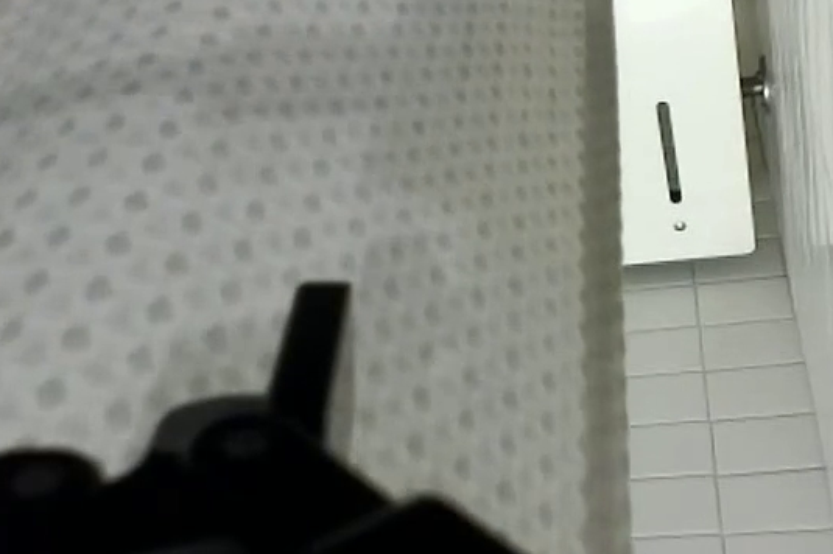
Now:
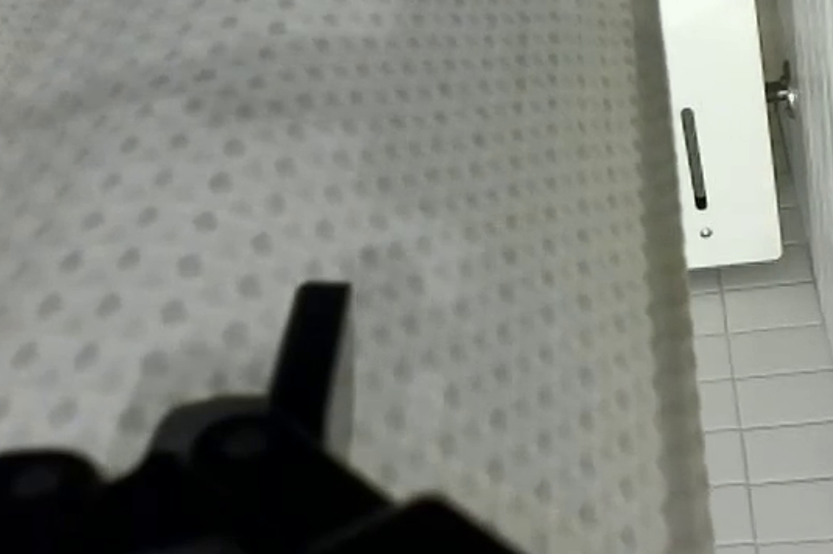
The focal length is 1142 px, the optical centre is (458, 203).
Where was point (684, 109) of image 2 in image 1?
[659, 103]
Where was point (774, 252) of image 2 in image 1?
[747, 246]
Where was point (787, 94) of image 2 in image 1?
[762, 89]
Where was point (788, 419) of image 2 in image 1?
[758, 412]
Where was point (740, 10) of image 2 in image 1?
[717, 5]
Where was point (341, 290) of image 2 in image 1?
on the gripper
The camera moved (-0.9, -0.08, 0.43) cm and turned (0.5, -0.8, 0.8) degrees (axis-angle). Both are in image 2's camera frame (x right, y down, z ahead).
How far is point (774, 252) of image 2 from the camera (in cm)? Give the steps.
In image 1: (747, 246)
Lens distortion: small
Without the rotation = (747, 246) rotated by (-0.5, 0.8, -0.8) degrees = (765, 252)
Shift in x = 765 - 774 = -9 px, too small to triangulate
Depth ~ 145.6 cm
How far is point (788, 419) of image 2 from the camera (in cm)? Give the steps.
In image 1: (758, 412)
Lens distortion: small
Without the rotation = (758, 412) rotated by (-0.5, 0.8, -0.8) degrees = (779, 419)
Shift in x = 779 - 788 = -9 px, too small to triangulate
Depth ~ 129.9 cm
